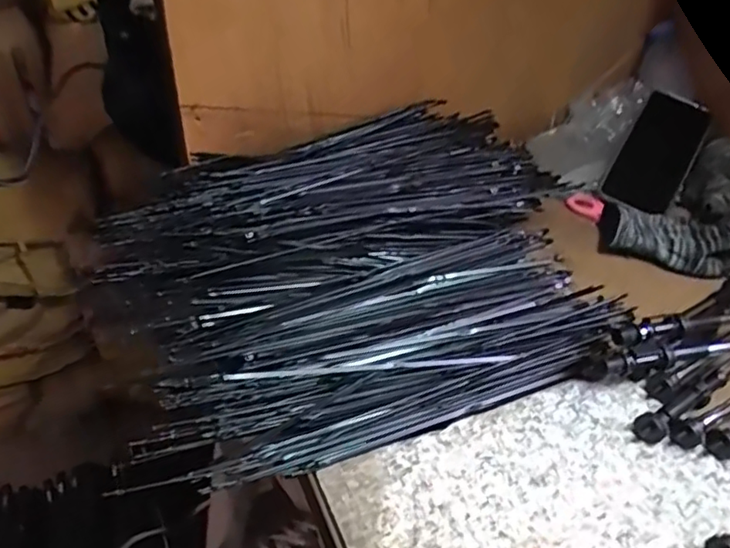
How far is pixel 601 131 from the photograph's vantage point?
2.379 feet

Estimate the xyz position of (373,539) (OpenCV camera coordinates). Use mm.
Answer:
(5, 153, 354)

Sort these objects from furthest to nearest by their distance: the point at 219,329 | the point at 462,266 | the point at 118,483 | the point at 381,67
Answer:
the point at 118,483 > the point at 381,67 > the point at 462,266 > the point at 219,329

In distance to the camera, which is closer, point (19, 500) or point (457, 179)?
point (457, 179)

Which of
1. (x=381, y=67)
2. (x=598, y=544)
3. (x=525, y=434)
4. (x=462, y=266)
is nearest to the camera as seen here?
(x=598, y=544)

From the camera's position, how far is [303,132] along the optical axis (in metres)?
0.643

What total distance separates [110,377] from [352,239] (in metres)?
0.965

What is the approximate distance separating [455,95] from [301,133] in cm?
21.4

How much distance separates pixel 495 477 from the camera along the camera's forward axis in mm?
388

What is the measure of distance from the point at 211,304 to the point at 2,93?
0.675 metres

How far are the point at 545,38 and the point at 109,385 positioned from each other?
1069mm

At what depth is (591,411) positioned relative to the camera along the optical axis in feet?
1.416

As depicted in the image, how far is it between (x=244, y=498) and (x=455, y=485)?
0.497m

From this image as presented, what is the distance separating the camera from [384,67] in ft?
2.178

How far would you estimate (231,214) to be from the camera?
0.503 m

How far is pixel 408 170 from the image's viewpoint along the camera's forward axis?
55.9 centimetres

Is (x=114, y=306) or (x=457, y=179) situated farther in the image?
(x=114, y=306)

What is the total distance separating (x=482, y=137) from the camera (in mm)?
612

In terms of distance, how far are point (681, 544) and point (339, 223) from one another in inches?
12.86

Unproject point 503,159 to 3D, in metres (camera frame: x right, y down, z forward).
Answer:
(0.133, -0.110, 0.589)

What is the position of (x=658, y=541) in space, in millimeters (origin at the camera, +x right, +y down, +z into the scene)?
(171, 155, 359)

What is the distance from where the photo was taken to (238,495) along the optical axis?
31.27 inches

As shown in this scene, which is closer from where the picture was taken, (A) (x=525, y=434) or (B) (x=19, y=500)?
(A) (x=525, y=434)
